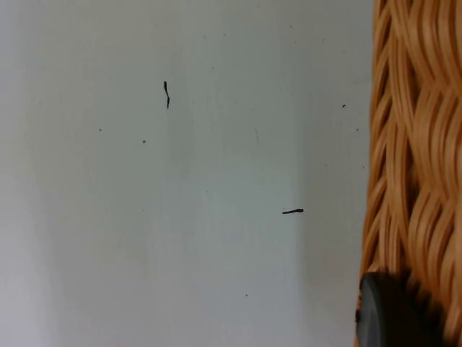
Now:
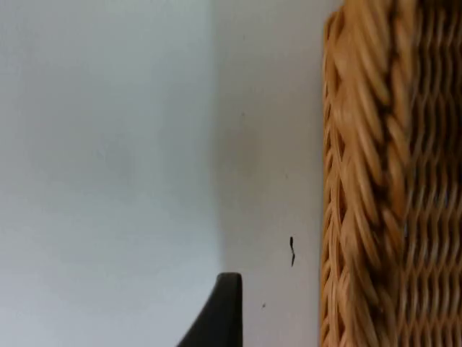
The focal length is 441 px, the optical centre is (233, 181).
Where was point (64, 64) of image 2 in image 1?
out of view
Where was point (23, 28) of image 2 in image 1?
out of view
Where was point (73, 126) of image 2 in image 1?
out of view
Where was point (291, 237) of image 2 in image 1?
[164, 82]
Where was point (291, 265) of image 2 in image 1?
[167, 107]
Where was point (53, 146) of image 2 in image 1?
out of view
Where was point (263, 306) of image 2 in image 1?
[147, 143]
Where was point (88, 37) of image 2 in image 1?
out of view
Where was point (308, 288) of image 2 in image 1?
[184, 128]
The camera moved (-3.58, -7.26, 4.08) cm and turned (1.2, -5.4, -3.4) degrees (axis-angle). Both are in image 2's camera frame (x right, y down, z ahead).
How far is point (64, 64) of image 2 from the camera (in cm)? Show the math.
Same point in image 1: out of view, so can't triangulate
Depth ≈ 15.9 cm
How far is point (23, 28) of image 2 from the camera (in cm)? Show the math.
Same point in image 1: out of view, so can't triangulate
Depth ≈ 15.3 cm
